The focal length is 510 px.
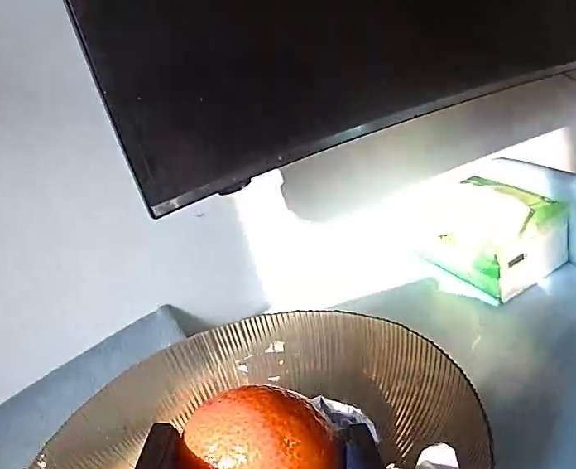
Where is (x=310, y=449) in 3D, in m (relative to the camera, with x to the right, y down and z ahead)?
(0.005, 0.046, 0.103)

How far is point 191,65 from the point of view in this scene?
32.7 centimetres

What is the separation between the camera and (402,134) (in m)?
0.52

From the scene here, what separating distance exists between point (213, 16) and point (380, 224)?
29.6 cm

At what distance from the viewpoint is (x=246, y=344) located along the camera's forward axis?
350 mm

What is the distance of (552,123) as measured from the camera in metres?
0.59

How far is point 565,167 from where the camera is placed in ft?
2.04

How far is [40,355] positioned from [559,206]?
1.646 feet

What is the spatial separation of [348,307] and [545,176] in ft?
0.76

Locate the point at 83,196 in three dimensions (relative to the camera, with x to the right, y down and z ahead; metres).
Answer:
(-0.178, -0.037, 0.423)

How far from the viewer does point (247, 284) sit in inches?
19.78

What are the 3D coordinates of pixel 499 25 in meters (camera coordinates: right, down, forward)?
(0.189, -0.192, 0.405)

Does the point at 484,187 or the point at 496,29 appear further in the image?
the point at 484,187

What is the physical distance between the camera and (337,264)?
532 millimetres

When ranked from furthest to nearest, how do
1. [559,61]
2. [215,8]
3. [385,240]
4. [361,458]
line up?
[385,240] > [559,61] > [215,8] > [361,458]

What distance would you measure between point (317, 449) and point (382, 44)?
1.101 ft

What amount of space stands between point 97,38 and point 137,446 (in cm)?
27.8

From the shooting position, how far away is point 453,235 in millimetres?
440

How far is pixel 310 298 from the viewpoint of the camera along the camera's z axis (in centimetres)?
52.9

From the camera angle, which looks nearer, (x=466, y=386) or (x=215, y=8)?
(x=466, y=386)

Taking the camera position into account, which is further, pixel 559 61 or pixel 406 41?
pixel 559 61

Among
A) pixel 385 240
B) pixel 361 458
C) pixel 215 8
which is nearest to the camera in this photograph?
pixel 361 458

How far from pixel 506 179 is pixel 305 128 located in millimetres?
231
